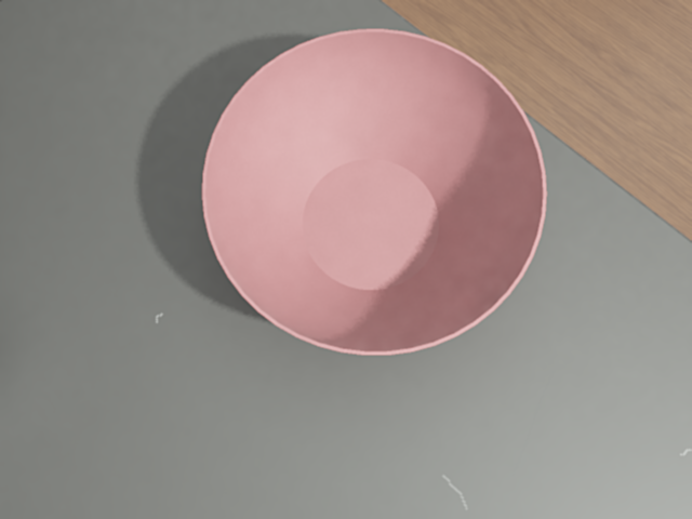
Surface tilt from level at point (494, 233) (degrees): 53
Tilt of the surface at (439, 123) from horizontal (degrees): 51
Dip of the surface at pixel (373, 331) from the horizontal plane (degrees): 54
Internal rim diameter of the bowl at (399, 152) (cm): 12.4
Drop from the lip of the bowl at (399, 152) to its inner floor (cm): 5.0
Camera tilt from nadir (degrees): 14
